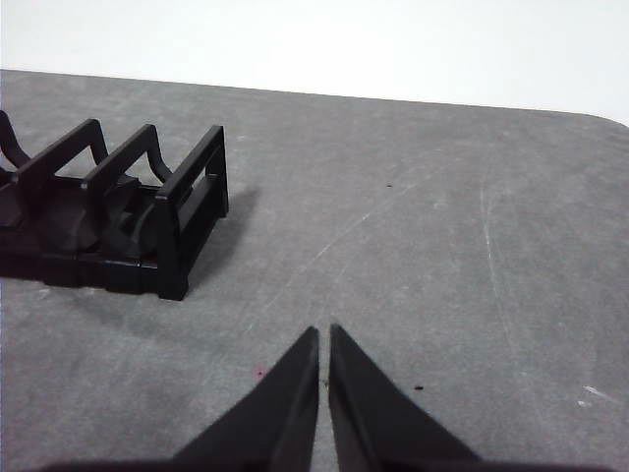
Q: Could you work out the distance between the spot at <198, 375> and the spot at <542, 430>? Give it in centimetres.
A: 18.6 centimetres
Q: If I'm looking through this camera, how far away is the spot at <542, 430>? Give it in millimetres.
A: 234 millimetres
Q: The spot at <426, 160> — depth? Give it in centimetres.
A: 51.4 centimetres
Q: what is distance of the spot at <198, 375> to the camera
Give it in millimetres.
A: 247 millimetres
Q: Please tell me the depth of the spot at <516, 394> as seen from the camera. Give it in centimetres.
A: 25.1 centimetres
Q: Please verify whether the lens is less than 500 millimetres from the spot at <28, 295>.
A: yes
